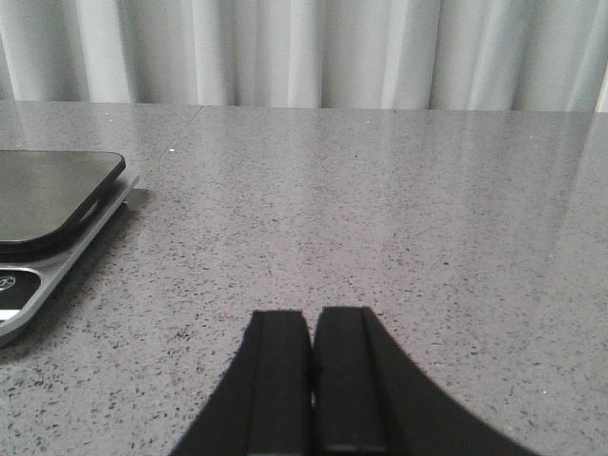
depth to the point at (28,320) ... 22.6cm
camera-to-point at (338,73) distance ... 67.3cm
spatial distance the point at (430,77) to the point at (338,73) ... 13.1cm
